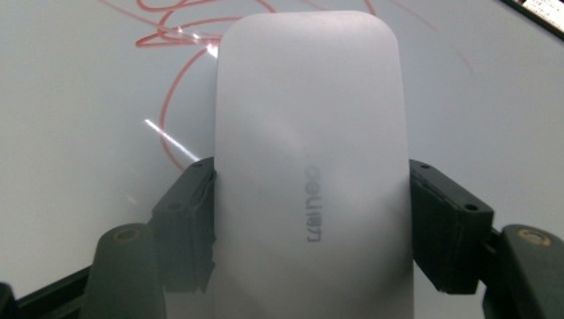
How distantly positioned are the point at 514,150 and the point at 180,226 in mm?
138

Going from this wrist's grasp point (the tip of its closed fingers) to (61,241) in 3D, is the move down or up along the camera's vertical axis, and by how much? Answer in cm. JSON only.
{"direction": "down", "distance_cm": 2.8}

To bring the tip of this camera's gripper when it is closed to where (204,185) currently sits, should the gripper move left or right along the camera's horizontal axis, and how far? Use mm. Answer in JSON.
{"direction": "left", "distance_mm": 30}

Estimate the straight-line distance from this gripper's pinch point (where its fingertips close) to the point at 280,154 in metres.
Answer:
0.030

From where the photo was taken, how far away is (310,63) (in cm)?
9.0

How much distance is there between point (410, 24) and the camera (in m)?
0.132

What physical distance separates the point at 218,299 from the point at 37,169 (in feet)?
0.338

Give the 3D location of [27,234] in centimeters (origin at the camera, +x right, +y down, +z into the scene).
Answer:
(-10.8, 3.2, 12.2)

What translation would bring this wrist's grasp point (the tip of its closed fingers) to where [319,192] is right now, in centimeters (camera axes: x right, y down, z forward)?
(0.2, 0.3, -2.8)

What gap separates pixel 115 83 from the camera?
5.04 inches

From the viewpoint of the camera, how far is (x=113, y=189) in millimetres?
123

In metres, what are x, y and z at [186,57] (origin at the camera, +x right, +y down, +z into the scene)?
(-0.042, -0.045, 0.127)

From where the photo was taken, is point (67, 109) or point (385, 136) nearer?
point (385, 136)

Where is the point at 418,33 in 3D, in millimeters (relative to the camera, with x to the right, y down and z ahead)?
(63, -57, 131)

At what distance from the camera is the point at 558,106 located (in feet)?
0.404

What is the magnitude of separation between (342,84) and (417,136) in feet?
0.194

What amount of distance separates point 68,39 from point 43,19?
0.053 ft

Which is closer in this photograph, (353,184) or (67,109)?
(353,184)

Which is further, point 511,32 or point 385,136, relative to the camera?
point 511,32

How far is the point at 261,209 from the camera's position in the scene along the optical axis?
85mm

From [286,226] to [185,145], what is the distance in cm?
6.3

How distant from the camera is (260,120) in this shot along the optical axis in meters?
0.087

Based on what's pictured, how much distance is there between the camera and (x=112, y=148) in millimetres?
125

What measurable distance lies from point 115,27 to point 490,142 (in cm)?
17.5

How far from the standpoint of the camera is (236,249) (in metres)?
0.085
